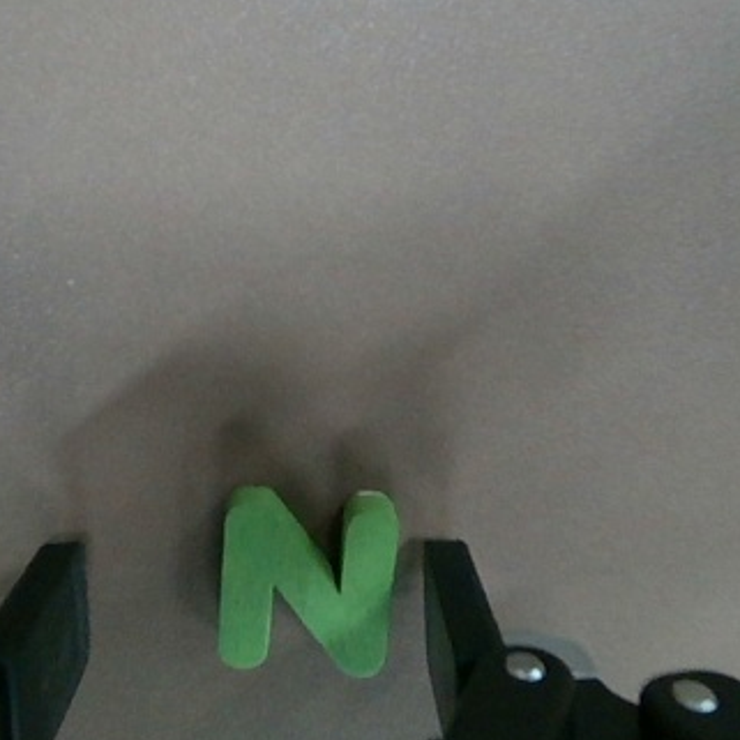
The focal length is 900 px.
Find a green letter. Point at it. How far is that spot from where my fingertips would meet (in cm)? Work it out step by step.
Where the fingertips would meet: pixel (253, 579), depth: about 16.4 cm
Green letter: pixel (273, 556), depth: about 14.6 cm
Ahead = object depth - fingertip depth = 14.6 - 16.4 = -1.8 cm
Right of the fingertips: about 0.4 cm
Down from the fingertips: about -1.0 cm
Straight-line distance = sqrt(ahead^2 + right^2 + down^2) = sqrt((-1.8)^2 + 0.4^2 + (-1.0)^2) = 2.1 cm
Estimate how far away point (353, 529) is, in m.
0.146
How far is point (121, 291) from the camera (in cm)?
15.1
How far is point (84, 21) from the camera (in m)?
0.143
